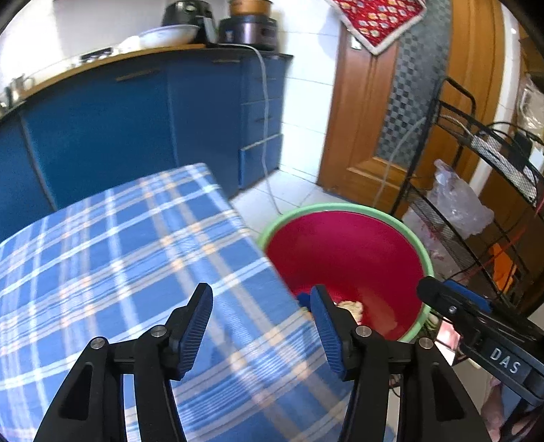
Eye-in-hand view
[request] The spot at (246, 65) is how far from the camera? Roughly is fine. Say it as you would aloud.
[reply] Seven hundred ninety-six millimetres
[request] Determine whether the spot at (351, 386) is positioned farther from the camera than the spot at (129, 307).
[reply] Nope
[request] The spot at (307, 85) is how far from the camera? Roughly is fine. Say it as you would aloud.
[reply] One thousand sixty-two millimetres
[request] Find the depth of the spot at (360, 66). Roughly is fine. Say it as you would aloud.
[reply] Seven hundred ninety-seven millimetres
